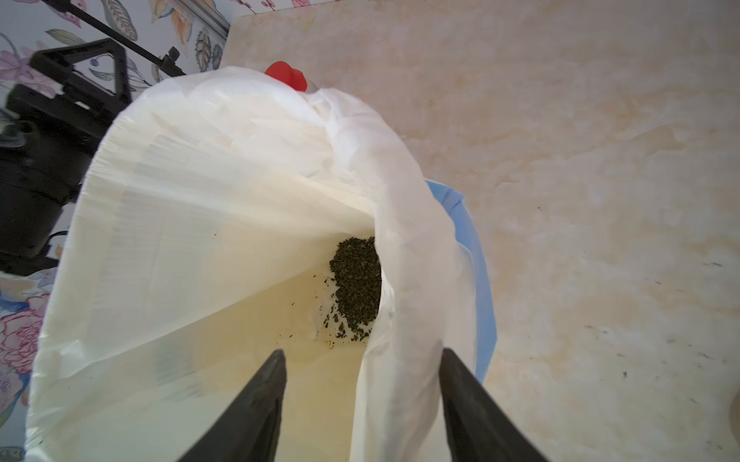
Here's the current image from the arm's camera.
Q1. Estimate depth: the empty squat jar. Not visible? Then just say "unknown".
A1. unknown

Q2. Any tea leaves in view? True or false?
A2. True.

